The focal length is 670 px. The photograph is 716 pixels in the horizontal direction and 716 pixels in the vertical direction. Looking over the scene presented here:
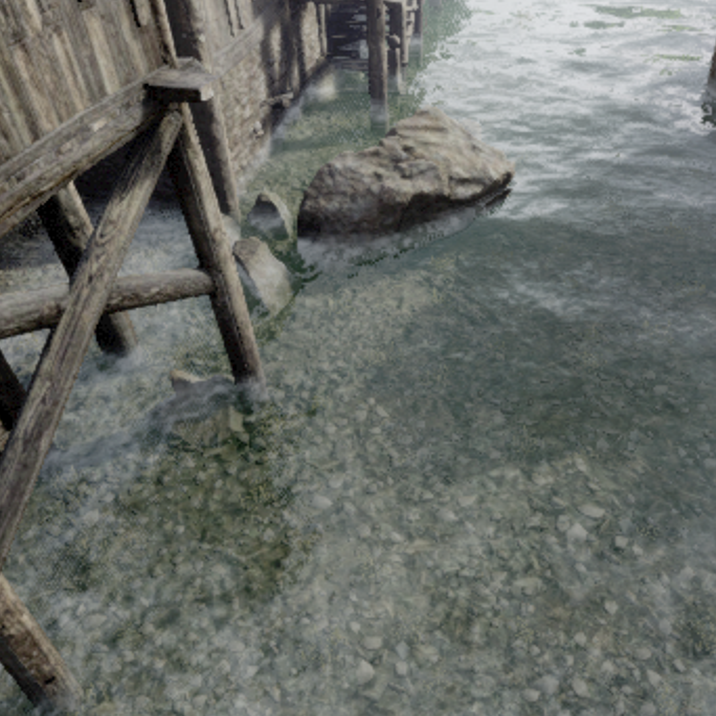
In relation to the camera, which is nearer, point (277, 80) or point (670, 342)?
point (670, 342)

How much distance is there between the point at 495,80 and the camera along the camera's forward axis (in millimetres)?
19139

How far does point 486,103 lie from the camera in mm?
18039

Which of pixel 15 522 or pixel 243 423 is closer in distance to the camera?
pixel 15 522

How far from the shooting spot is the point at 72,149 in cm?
562

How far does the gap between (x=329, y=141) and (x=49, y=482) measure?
10.9m

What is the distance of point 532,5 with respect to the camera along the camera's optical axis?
24113mm

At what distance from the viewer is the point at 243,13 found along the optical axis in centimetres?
1372

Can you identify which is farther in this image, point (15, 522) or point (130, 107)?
point (130, 107)

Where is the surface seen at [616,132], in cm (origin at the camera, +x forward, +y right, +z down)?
(1639, 573, -497)

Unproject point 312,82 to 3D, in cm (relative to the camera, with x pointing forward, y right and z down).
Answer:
(1819, -128, -704)

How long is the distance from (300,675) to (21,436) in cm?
368

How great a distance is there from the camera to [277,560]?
772 cm

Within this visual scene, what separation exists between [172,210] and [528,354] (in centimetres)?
755

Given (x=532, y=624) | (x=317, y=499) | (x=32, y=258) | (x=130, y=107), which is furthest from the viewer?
(x=32, y=258)

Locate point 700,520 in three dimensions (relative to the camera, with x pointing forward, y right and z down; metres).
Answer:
(8.10, 3.96, 1.95)

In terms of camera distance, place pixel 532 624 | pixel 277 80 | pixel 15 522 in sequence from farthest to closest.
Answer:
1. pixel 277 80
2. pixel 532 624
3. pixel 15 522

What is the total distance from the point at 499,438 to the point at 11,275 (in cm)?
893

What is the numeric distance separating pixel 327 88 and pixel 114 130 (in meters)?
13.3

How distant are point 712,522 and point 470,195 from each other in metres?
6.72

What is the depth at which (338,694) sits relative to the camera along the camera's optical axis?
6502mm

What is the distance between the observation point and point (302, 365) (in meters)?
10.4

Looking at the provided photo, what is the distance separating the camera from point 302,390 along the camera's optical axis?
32.6ft
